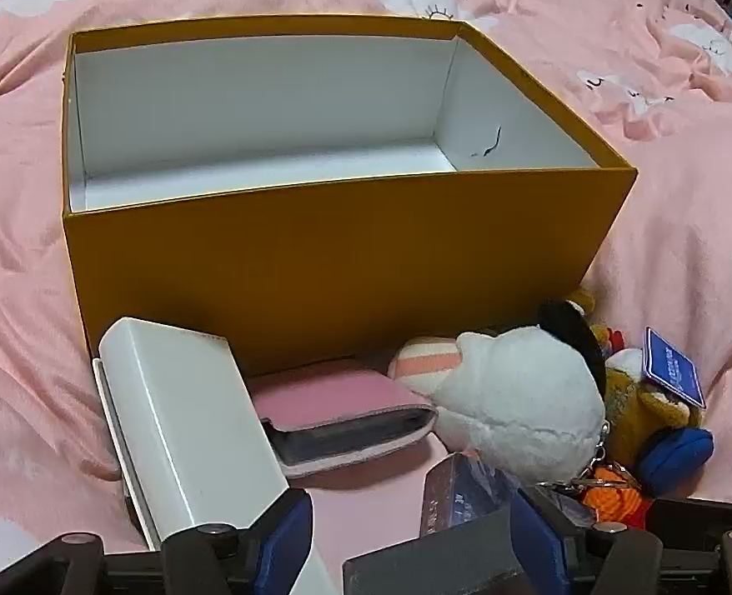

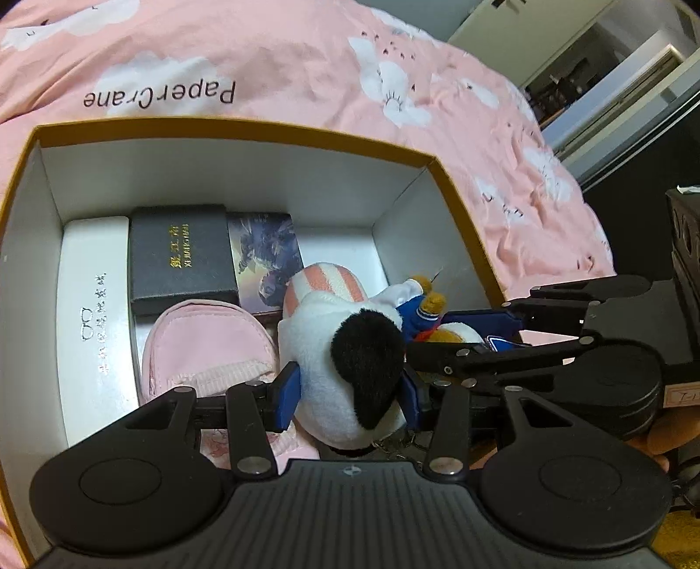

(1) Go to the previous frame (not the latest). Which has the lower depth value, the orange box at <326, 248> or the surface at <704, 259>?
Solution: the orange box at <326, 248>
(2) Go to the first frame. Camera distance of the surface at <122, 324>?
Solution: approximately 9.3 inches
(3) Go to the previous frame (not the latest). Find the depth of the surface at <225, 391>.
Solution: approximately 10.0 inches
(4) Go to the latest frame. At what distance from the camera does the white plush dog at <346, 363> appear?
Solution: approximately 5.1 inches
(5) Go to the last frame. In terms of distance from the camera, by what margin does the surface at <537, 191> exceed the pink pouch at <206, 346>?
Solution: approximately 16.2 inches
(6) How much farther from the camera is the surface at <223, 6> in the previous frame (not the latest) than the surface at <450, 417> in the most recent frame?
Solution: 18.4 inches
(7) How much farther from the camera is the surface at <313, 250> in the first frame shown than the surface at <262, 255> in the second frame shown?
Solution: 1.7 inches
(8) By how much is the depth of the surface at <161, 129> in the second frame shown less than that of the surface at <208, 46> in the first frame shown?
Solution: 10.1 inches
